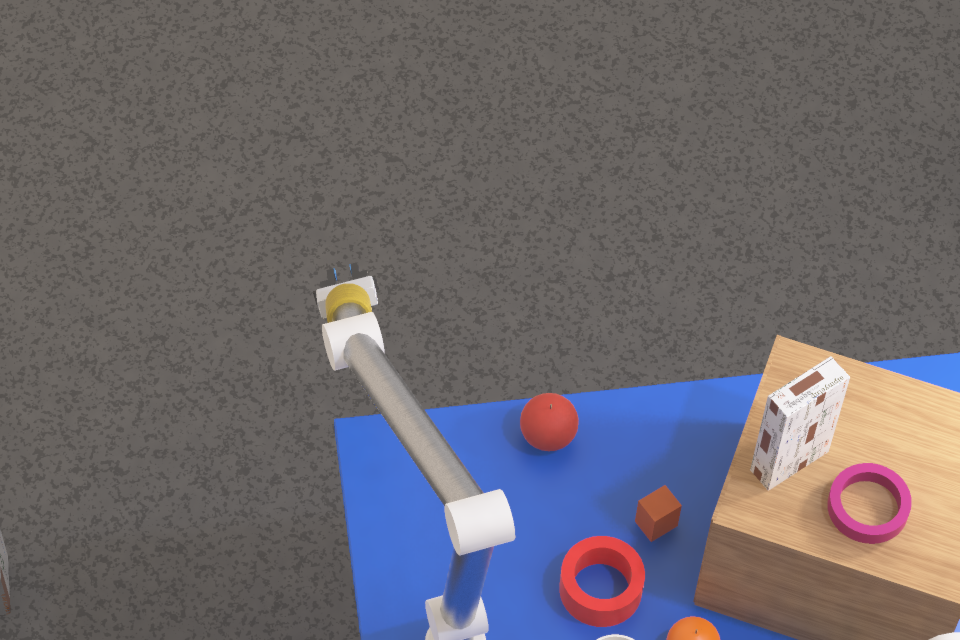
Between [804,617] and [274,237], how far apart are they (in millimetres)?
1646

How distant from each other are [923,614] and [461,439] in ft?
2.28

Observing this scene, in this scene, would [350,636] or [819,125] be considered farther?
[819,125]

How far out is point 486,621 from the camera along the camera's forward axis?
3.26 m

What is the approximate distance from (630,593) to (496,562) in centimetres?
19.3

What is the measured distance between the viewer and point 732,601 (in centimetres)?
337.5

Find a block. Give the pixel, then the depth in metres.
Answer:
[658, 513], 3.426 metres

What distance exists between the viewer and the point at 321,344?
455.9 centimetres

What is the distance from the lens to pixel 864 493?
3251mm

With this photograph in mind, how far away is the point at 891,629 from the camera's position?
10.780 ft

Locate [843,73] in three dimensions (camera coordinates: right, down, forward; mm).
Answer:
(695, -471, 4916)

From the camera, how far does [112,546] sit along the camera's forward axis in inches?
170.64

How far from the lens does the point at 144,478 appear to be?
14.453ft

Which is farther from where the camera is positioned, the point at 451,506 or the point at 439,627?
the point at 439,627

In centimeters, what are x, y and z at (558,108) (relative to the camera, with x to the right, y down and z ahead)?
(14.8, -39.9, 485.3)

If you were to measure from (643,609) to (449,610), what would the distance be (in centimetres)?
33.6

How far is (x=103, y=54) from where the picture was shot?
489.1 centimetres

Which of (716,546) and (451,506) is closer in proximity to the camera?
(451,506)
